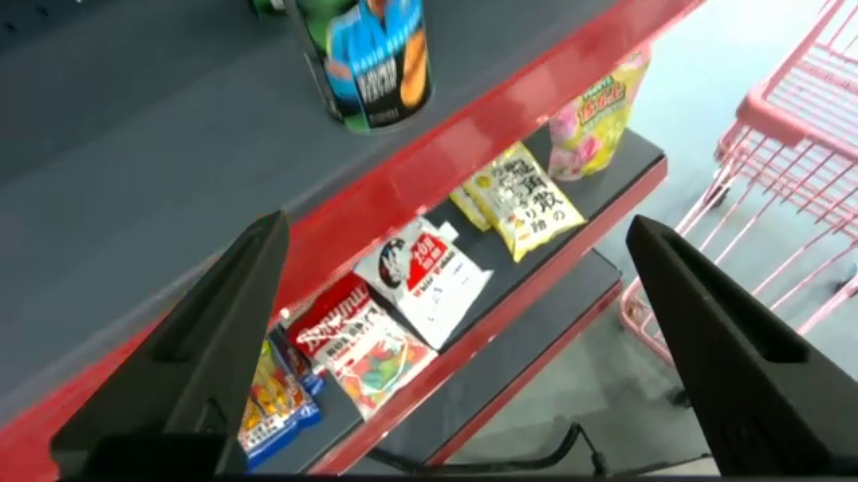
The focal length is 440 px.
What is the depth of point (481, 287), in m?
0.635
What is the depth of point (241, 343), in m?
0.092
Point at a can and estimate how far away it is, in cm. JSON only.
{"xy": [362, 35], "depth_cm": 19.5}
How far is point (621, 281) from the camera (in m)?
1.045
